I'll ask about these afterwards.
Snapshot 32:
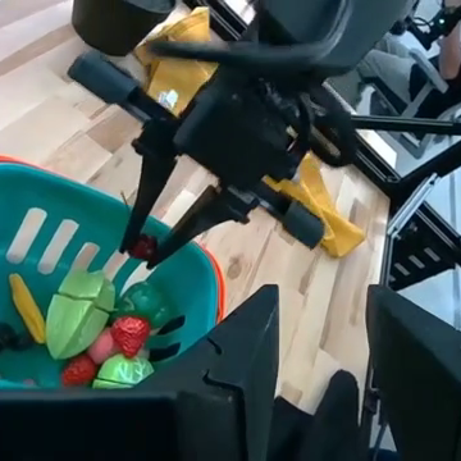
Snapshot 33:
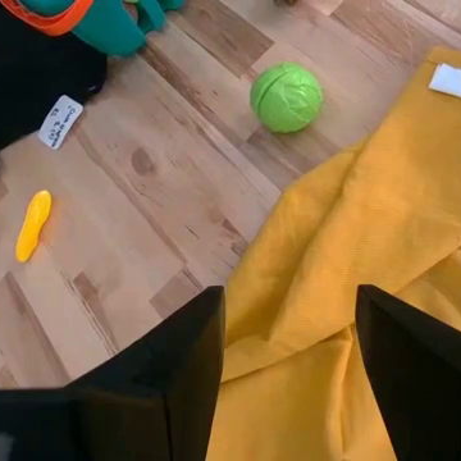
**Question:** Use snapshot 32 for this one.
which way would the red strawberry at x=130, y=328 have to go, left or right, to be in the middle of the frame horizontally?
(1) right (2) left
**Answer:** 1

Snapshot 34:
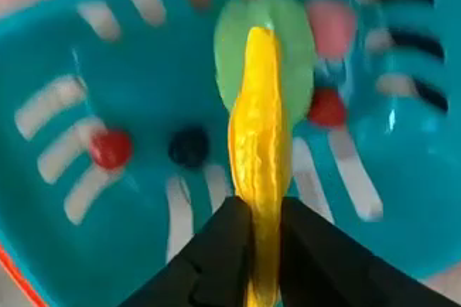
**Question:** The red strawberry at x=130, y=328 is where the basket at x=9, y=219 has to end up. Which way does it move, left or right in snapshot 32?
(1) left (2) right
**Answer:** 2

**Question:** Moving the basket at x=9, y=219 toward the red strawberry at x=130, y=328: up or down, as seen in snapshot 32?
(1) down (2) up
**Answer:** 1

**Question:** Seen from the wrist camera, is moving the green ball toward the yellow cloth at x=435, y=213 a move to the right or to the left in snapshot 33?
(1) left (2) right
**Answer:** 2

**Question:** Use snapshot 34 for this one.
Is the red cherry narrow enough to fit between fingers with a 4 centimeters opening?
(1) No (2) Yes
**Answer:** 2

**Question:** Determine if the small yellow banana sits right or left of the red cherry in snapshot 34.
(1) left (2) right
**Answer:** 2

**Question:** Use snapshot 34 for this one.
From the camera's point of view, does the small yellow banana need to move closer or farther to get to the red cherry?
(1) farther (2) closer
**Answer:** 1

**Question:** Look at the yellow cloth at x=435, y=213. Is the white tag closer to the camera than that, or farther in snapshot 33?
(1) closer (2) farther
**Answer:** 2

